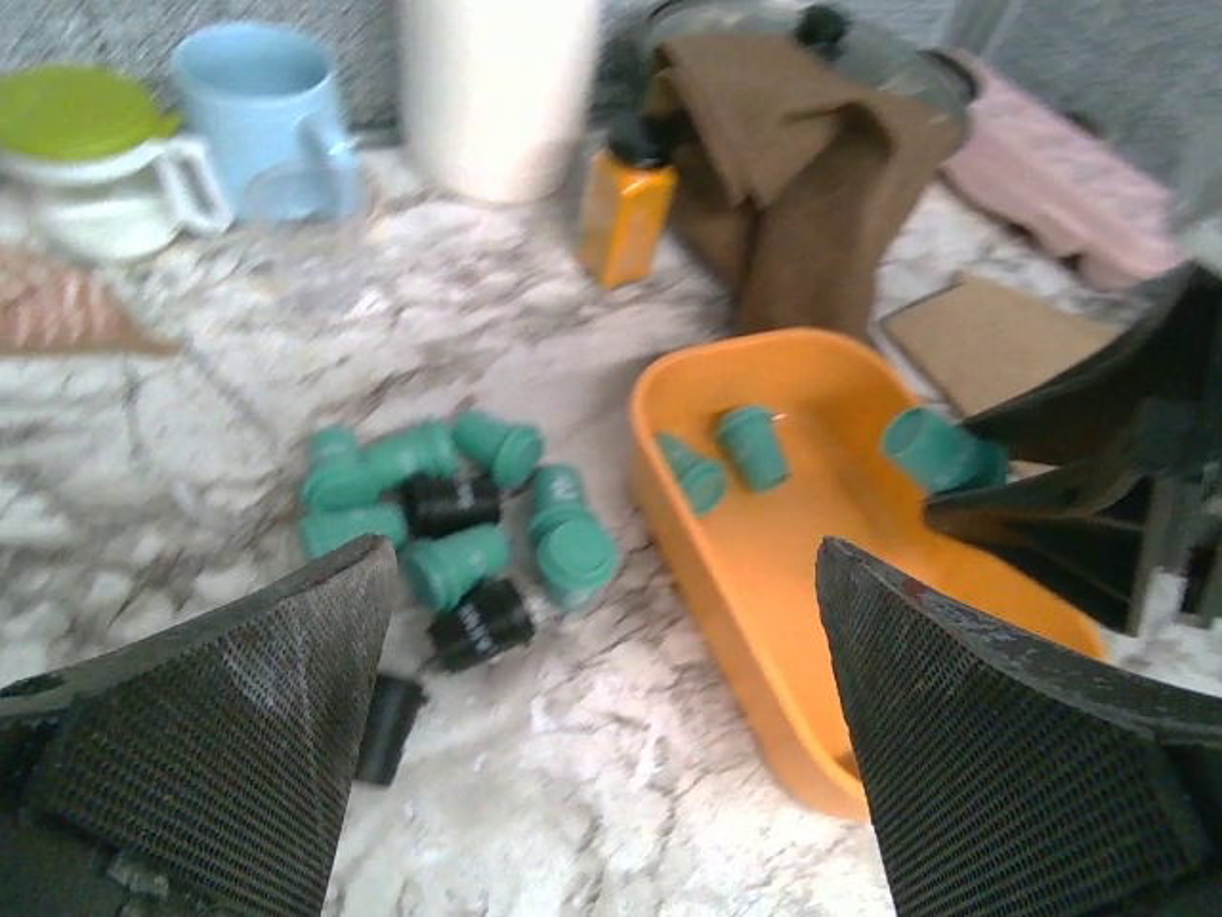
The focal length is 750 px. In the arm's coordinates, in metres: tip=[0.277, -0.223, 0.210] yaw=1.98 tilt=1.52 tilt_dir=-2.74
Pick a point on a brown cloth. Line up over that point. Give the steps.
Brown cloth: pixel (804, 163)
Going straight down, the gripper lands at: (502, 794)
Offset right in the image ~ 0.142 m
Offset up in the image ~ 0.329 m
Image right, in the arm's axes = (cos(yaw), sin(yaw)) = (cos(1.98), sin(1.98)) = (-0.398, 0.917)
Image up, in the arm's axes = (-sin(yaw), cos(yaw)) = (-0.917, -0.398)
Move = offset right * image right + offset up * image up = 0.142 * (-0.398, 0.917) + 0.329 * (-0.917, -0.398) = (-0.358, -0.001) m
Target = tip + move = (0.277, -0.223) + (-0.358, -0.001) = (-0.081, -0.224) m
Length of the move = sqrt((-0.358)**2 + (-0.001)**2) = 0.358 m
Lined up already (within 0.02 m)? 0.358 >= 0.02, so no
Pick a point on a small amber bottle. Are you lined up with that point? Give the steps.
Small amber bottle: pixel (631, 186)
Going straight down, the gripper lands at: (502, 794)
Offset right in the image ~ 0.043 m
Offset up in the image ~ 0.325 m
Image right, in the arm's axes = (cos(yaw), sin(yaw)) = (cos(1.98), sin(1.98)) = (-0.398, 0.917)
Image up, in the arm's axes = (-sin(yaw), cos(yaw)) = (-0.917, -0.398)
Move = offset right * image right + offset up * image up = 0.043 * (-0.398, 0.917) + 0.325 * (-0.917, -0.398) = (-0.315, -0.090) m
Target = tip + move = (0.277, -0.223) + (-0.315, -0.090) = (-0.038, -0.313) m
Length of the move = sqrt((-0.315)**2 + (-0.090)**2) = 0.328 m
Lined up (within 0.02 m)? 0.328 >= 0.02, so no
